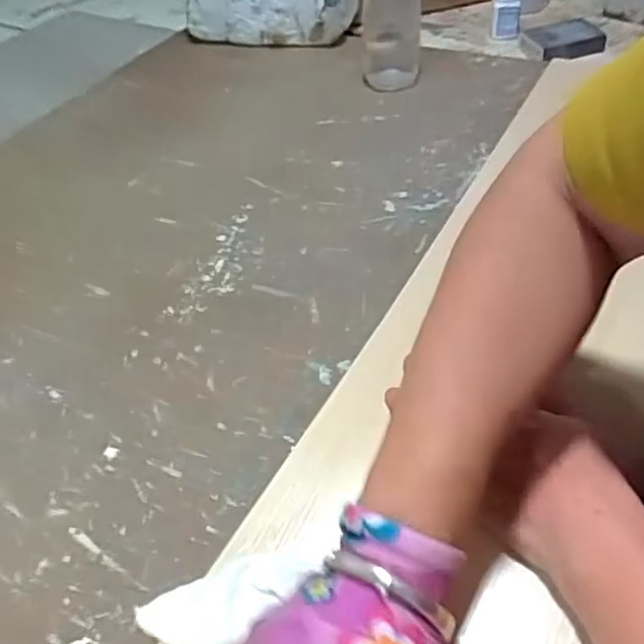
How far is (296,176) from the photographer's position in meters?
0.735

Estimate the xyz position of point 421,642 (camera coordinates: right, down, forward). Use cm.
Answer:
(4.1, 13.2, 25.0)

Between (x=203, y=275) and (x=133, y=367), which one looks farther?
(x=203, y=275)

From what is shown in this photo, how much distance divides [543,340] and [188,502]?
0.270m

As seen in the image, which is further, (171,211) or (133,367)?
(171,211)

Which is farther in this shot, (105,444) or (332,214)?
(332,214)

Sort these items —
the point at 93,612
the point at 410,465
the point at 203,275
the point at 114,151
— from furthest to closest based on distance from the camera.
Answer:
the point at 114,151, the point at 203,275, the point at 93,612, the point at 410,465

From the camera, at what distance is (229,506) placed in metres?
0.425

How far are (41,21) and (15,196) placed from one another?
62.9 centimetres

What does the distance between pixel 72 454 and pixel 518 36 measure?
0.852 metres

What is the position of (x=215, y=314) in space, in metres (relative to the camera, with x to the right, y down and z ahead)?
(-0.097, -0.007, 0.569)

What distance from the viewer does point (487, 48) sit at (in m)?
0.939

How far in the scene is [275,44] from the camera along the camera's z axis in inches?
39.34

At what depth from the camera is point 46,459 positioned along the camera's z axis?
468mm

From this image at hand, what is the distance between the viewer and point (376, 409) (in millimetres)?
423

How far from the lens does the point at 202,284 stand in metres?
0.597

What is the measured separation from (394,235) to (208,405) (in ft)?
0.852

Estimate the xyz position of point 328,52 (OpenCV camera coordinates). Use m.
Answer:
(0.010, -0.399, 0.937)

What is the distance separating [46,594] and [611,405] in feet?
1.254

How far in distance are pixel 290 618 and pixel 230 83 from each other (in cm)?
79.6

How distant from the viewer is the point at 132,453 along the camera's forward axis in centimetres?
46.4

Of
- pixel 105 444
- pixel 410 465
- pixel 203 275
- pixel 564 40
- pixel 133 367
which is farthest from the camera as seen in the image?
pixel 564 40

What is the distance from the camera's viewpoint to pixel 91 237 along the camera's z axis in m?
0.677
